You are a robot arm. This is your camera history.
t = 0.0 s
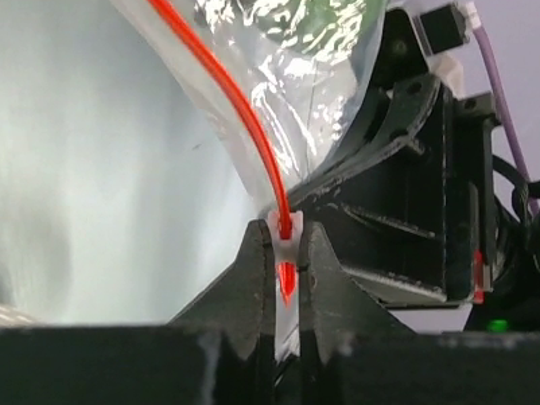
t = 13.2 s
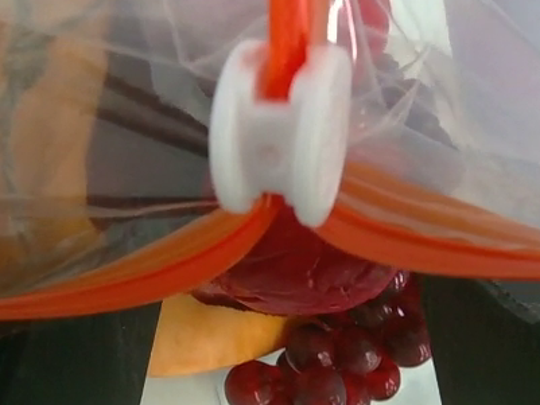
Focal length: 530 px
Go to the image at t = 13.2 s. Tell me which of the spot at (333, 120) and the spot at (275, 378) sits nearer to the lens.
The spot at (333, 120), I think.
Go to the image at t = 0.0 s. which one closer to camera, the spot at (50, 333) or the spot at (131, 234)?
The spot at (50, 333), it seems.
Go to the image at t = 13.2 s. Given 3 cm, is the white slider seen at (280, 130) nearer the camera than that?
no
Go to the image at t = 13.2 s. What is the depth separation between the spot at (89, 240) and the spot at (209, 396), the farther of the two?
It's 9.2 cm deeper.
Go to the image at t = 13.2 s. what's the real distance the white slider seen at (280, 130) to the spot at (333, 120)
roughly 0.9 cm
